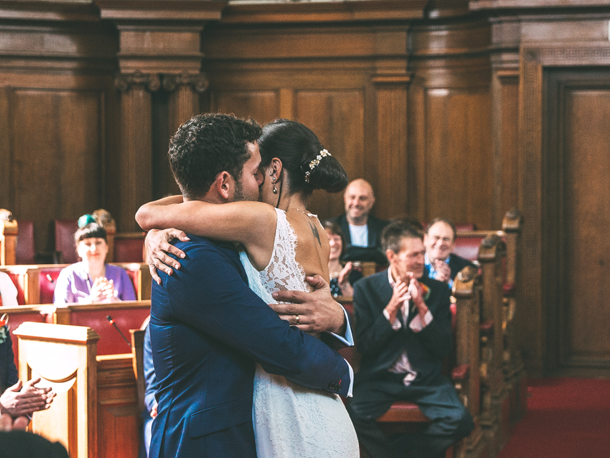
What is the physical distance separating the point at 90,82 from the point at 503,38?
3.50 metres

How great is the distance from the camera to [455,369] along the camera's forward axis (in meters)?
6.10

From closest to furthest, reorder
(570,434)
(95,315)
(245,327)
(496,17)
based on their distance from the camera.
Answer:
1. (245,327)
2. (95,315)
3. (570,434)
4. (496,17)

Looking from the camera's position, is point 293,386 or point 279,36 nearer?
point 293,386

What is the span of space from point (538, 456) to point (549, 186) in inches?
121

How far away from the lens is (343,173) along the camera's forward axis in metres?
2.75

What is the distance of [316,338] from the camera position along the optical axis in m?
2.53

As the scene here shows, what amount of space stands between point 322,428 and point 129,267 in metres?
4.76

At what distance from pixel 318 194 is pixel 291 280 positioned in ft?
23.9

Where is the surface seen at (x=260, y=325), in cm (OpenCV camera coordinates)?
(-9, 20, 238)

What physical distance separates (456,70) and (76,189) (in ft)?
11.0

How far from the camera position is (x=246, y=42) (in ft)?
32.6

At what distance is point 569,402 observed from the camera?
7950mm

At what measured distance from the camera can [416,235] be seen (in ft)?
18.9

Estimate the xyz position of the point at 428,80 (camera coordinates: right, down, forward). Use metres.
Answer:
(1.02, -1.23, 9.76)

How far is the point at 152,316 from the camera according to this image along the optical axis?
2.57 meters

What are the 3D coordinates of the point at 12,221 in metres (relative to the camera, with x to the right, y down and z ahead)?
(-2.13, -0.05, 8.49)

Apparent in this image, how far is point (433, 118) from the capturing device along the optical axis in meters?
9.78

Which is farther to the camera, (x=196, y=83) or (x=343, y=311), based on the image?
(x=196, y=83)

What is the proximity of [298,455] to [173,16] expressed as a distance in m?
7.49

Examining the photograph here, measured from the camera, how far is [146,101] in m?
9.70

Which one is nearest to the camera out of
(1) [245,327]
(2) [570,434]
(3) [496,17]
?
(1) [245,327]

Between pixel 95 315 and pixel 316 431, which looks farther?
pixel 95 315
